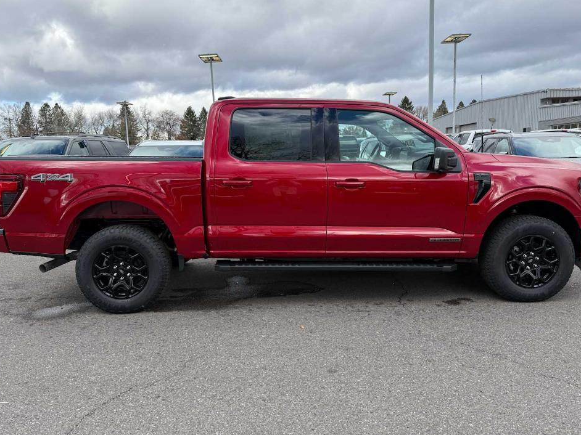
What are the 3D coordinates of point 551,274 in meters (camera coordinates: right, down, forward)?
(2.53, 0.55, 4.33)

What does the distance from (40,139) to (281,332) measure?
7.74m

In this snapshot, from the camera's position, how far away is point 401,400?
268cm

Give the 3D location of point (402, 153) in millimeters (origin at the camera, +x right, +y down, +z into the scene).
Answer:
(1055, -608, 4205)

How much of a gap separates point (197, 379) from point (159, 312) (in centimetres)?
147

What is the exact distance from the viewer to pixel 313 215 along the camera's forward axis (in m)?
4.13

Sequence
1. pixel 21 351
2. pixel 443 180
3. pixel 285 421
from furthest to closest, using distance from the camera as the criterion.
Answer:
1. pixel 443 180
2. pixel 21 351
3. pixel 285 421

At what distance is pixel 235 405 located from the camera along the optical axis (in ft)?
8.68

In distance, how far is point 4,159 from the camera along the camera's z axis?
4094mm

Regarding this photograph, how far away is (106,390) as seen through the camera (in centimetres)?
284

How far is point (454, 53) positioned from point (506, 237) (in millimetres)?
16368

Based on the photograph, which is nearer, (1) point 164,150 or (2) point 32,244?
(2) point 32,244

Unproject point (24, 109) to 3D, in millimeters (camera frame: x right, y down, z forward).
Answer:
(-40929, -16694, 68357)

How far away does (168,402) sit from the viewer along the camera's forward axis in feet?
8.87

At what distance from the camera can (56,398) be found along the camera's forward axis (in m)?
2.75

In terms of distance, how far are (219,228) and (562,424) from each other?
116 inches

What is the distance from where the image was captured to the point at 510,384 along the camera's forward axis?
284 cm

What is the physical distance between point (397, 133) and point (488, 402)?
8.16 ft

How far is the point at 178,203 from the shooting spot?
4.09m

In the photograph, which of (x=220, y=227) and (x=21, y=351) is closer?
(x=21, y=351)

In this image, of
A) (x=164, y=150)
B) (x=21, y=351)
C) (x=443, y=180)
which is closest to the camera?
(x=21, y=351)

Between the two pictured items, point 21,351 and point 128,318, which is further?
point 128,318

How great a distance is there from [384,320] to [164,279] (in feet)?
6.73
